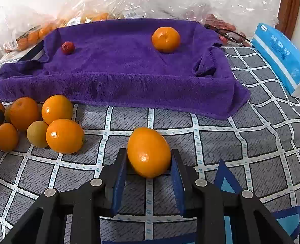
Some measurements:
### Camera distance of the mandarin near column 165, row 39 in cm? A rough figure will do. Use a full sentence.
The camera is separated from the mandarin near column 165, row 39 by 20 cm.

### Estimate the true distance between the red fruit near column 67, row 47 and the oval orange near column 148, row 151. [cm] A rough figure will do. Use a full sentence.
Taking depth into account, the red fruit near column 67, row 47 and the oval orange near column 148, row 151 are 24 cm apart.

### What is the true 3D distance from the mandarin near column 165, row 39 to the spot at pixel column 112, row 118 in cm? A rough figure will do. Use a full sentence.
A straight line from the mandarin near column 165, row 39 to the spot at pixel column 112, row 118 would be 14 cm long.

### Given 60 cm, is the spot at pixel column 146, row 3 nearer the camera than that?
Yes

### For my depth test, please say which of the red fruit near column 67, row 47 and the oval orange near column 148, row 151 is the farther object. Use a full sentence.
Of the red fruit near column 67, row 47 and the oval orange near column 148, row 151, the more distant from the viewpoint is the red fruit.

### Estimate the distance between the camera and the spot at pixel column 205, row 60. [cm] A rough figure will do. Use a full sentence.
The spot at pixel column 205, row 60 sits 17 cm from the camera.

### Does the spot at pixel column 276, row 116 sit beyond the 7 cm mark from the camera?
Yes

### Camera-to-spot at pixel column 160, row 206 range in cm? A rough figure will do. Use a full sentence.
The range from the camera to the spot at pixel column 160, row 206 is 10 cm.

